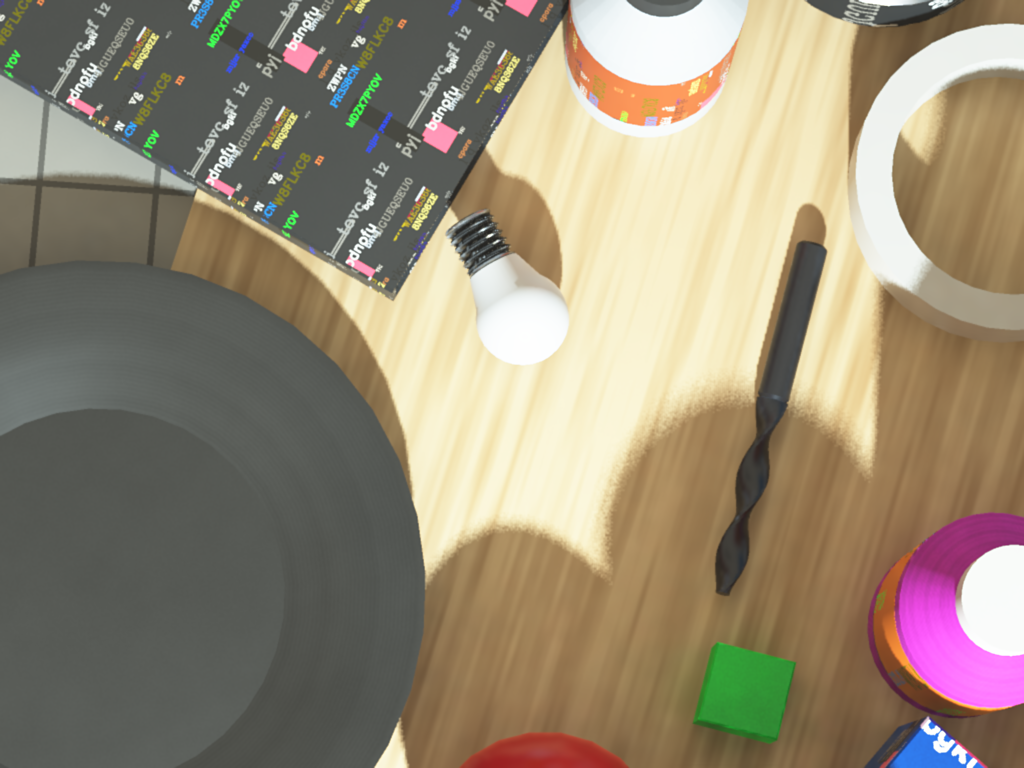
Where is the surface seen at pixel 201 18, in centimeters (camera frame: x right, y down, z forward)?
(-9.9, -11.7, 102.0)

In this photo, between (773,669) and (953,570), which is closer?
(953,570)

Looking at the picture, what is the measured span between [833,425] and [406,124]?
6.55 inches

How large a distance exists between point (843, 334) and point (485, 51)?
146mm

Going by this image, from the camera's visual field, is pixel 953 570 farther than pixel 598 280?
No

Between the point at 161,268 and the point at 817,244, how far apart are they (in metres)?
0.208

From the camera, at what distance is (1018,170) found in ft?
3.380

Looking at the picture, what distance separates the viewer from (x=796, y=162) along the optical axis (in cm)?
103.0

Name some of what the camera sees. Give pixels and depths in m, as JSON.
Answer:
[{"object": "block", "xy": [744, 693], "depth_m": 0.977}]

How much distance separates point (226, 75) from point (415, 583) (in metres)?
0.174

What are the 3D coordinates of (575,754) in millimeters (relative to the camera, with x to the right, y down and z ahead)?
(19, 110, 948)

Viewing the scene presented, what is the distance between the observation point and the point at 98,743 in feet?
3.270

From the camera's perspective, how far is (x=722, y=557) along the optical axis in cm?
100.4

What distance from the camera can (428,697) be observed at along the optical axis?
1004 millimetres

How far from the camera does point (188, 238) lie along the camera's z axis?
1025 mm

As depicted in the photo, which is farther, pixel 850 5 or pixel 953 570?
pixel 850 5

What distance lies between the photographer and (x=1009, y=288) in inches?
40.33

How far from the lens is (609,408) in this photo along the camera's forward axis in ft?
3.339
